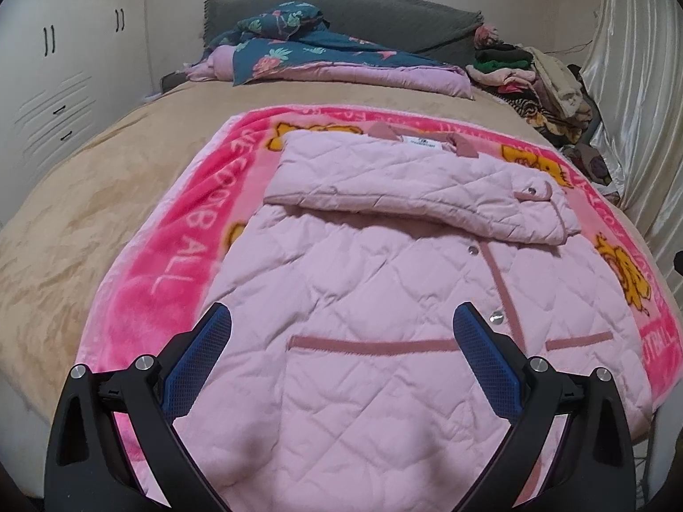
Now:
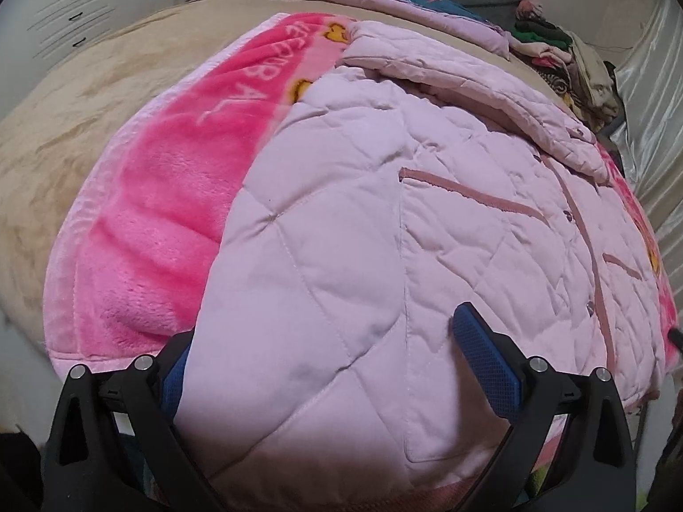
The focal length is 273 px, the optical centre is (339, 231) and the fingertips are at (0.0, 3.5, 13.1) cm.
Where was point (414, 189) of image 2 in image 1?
[299, 356]
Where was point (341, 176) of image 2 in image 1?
[231, 366]
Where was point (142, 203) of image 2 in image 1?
[125, 360]
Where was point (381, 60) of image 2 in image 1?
[296, 197]
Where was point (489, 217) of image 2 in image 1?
[370, 371]
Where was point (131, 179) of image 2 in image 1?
[115, 337]
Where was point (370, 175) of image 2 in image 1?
[257, 356]
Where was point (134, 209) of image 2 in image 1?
[120, 364]
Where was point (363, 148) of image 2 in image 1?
[256, 330]
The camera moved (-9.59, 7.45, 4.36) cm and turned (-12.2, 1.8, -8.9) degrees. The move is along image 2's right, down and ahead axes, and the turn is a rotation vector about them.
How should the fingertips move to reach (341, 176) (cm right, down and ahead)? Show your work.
Match in image 1: (231, 366)
Lens distortion: too large to triangulate
Estimated depth ≈ 14.6 cm
Right of the camera = (x - centre x) * depth / focal length = (341 - 339) * 14.6 / 273 = 0.1 cm
Down from the camera = (y - centre y) * depth / focal length = (176 - 231) * 14.6 / 273 = -2.9 cm
From the fingertips = (right, down, depth) - fingertips = (0.1, -2.9, 14.6) - (0.0, 3.5, 13.1) = (0.1, -6.4, 1.5) cm
Would the fingertips close on that exact spot? no
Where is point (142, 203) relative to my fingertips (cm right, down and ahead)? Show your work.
Match in image 1: (125, 360)
Lens distortion: too large to triangulate
Estimated depth ≈ 15.8 cm
Right of the camera ≈ -14.2 cm
Down from the camera ≈ -2.0 cm
From the fingertips = (right, down, depth) - fingertips = (-14.2, -2.0, 15.8) - (0.0, 3.5, 13.1) = (-14.2, -5.5, 2.7) cm
Would the fingertips close on that exact spot? no
